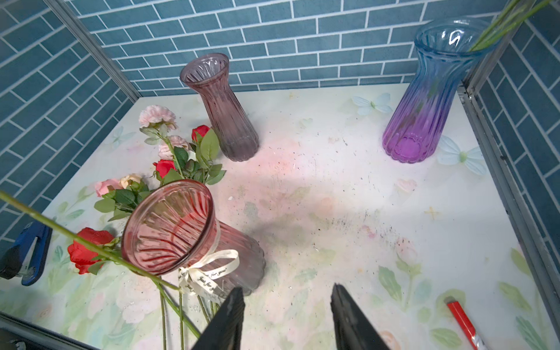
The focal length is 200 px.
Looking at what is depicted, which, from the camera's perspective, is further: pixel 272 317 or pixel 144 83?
pixel 144 83

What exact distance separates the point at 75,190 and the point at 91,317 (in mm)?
390

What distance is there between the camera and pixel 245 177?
499mm

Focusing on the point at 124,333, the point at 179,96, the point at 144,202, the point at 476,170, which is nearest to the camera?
the point at 144,202

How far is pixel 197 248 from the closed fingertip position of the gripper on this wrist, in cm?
12.2

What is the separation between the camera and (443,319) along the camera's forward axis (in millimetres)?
294

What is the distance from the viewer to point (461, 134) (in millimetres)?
456

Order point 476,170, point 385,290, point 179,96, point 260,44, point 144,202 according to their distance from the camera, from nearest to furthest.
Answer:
point 144,202 < point 385,290 < point 476,170 < point 260,44 < point 179,96

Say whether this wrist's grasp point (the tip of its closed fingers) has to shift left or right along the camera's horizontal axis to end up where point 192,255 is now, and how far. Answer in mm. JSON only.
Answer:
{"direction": "left", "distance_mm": 85}

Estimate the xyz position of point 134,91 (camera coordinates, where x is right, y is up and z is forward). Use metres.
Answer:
(-0.637, 0.365, 0.831)

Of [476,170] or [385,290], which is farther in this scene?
[476,170]

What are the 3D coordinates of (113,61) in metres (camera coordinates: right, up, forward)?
(-0.652, 0.431, 0.747)

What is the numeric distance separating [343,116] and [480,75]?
1.227 ft

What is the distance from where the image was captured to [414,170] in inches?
16.91

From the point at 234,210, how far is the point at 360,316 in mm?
408

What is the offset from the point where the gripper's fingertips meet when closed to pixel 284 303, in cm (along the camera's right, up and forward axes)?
(0.0, -14.3, 24.4)

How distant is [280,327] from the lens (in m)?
0.32

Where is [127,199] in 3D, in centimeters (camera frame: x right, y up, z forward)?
(-38.9, -3.8, 48.7)

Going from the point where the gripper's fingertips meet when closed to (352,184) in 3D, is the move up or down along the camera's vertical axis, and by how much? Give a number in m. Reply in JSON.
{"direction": "up", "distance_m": 0.048}

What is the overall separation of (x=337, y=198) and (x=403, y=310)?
0.677ft

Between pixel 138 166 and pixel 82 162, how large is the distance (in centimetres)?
29.3

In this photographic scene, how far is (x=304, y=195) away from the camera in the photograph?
0.44 m

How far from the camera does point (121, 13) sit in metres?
0.60

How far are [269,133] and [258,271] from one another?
14.15 inches

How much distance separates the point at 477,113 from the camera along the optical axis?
50.5 cm

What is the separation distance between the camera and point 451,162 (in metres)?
0.42

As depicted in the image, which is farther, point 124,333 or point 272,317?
point 124,333
